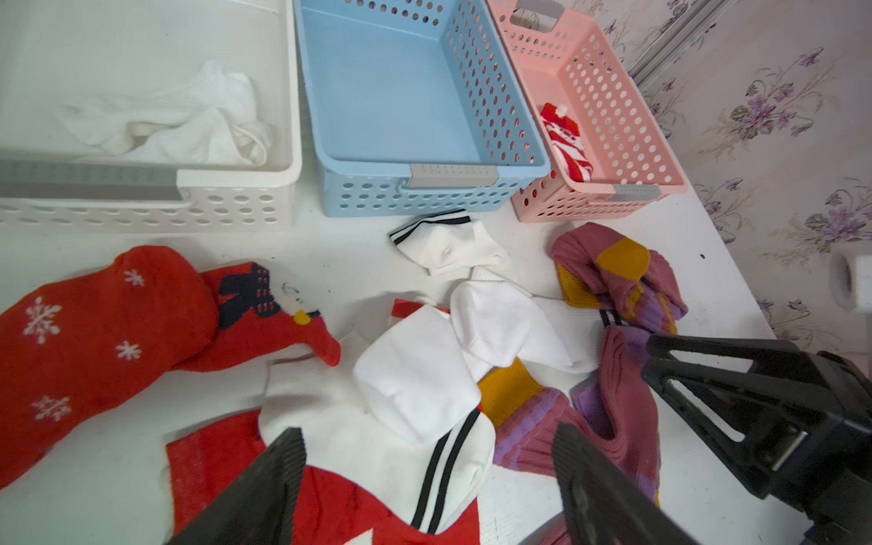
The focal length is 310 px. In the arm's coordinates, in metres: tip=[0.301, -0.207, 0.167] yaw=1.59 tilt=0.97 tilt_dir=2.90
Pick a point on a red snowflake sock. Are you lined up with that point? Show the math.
Red snowflake sock: pixel (94, 339)
Where the gripper would land if it went straight down: (362, 434)
Offset right in the picture ≈ -0.158 m
Offset up in the picture ≈ 0.047 m
Picture right, in the arm's axes = (cos(yaw), sin(yaw)) = (cos(1.59), sin(1.59)) = (-0.019, 1.000)
Picture up, in the arm's axes = (-sin(yaw), cos(yaw)) = (-1.000, -0.019)
Move = offset right * picture right + offset up * picture up = -0.158 * (-0.019, 1.000) + 0.047 * (-1.000, -0.019) = (-0.044, -0.159) m
Target = tip + move = (0.301, -0.207) + (-0.044, -0.159) = (0.257, -0.366) m
Distance to move = sqrt((-0.044)^2 + (-0.159)^2) = 0.165 m
Lined up (within 0.02 m)? 0.165 >= 0.02, so no
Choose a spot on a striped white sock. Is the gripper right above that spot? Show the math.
Striped white sock: pixel (424, 378)
Where the gripper would land if it went straight down: (362, 434)
Offset right in the picture ≈ 0.038 m
Offset up in the picture ≈ 0.034 m
Picture right, in the arm's axes = (cos(yaw), sin(yaw)) = (cos(1.59), sin(1.59)) = (-0.019, 1.000)
Picture up, in the arm's axes = (-sin(yaw), cos(yaw)) = (-1.000, -0.019)
Move = offset right * picture right + offset up * picture up = 0.038 * (-0.019, 1.000) + 0.034 * (-1.000, -0.019) = (-0.035, 0.037) m
Target = tip + move = (0.301, -0.207) + (-0.035, 0.037) = (0.266, -0.170) m
Distance to move = sqrt((-0.035)^2 + 0.037^2) = 0.051 m
Lined up (within 0.02 m)? 0.051 >= 0.02, so no
